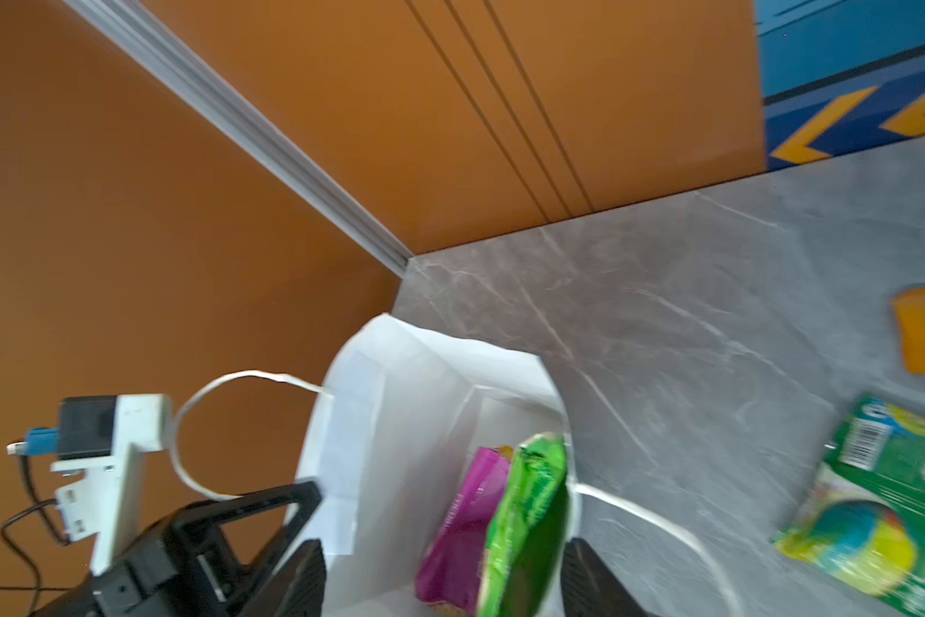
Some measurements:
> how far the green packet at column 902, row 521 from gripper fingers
14 in
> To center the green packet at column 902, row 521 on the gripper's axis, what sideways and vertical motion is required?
Right 12 in, down 5 in
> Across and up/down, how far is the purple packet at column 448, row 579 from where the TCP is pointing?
Right 0 in, down 10 in
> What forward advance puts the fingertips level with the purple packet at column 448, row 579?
6 in
